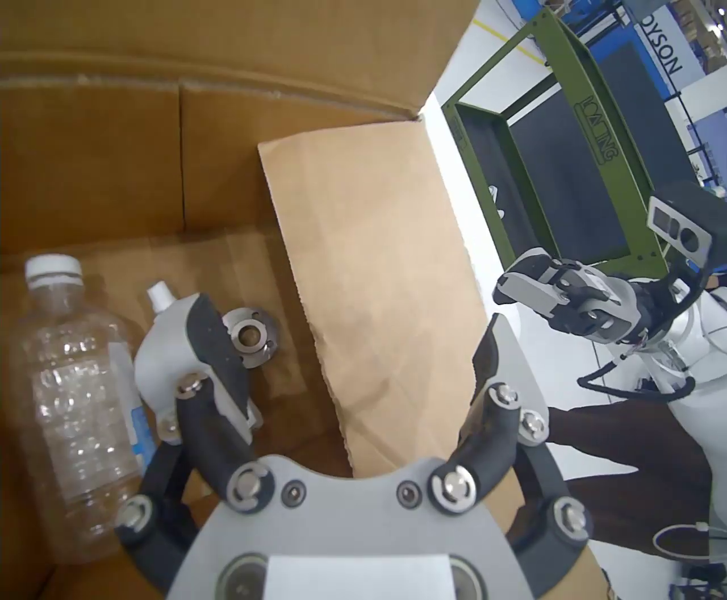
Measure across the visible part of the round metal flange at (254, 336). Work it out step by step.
Physical span ≈ 5.3 cm
Endpoints: (242, 308), (266, 361)
Apparent span = √((266 - 242)² + (361 - 308)²) = 58 px
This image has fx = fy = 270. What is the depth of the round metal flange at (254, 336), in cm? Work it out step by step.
Distance from the camera = focal length · physical span / apparent span = 270 · 5.3 / 58 = 24.7 cm
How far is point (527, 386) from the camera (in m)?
0.087
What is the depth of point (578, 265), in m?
0.251
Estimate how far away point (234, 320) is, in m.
0.244
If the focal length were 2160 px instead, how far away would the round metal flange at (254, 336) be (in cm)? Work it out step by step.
Distance from the camera = focal length · physical span / apparent span = 2160 · 5.3 / 58 = 197.4 cm
